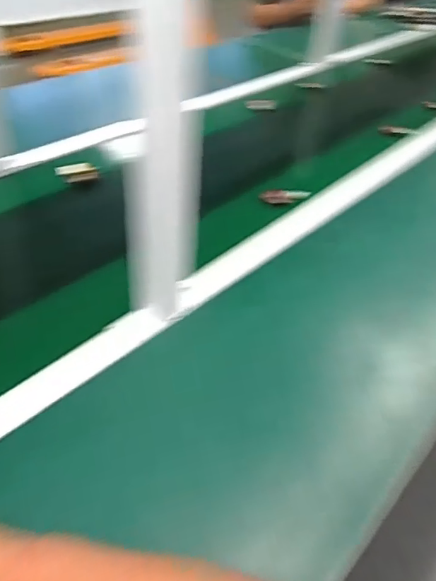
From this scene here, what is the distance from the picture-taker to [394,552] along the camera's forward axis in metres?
1.15

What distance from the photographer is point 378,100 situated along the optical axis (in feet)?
4.87

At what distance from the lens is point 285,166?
4.120 feet

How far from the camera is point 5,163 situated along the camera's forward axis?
2.737 feet

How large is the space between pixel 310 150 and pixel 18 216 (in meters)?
0.73

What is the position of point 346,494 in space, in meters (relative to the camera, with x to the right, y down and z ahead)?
(0.169, 0.249, 0.697)

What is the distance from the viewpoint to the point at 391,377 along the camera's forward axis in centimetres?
70.4

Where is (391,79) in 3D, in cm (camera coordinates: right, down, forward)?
(53.5, -65.6, 140.9)

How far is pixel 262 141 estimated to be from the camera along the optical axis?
48.21 inches

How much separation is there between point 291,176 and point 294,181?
1.5 cm

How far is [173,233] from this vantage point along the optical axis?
1.820 feet

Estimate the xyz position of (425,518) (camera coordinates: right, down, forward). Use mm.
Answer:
(433, 447, 1112)

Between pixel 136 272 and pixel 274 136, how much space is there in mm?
767

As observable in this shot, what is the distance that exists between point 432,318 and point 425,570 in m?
0.69

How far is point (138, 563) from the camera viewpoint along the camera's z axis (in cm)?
39.1

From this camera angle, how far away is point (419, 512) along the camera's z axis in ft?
3.65
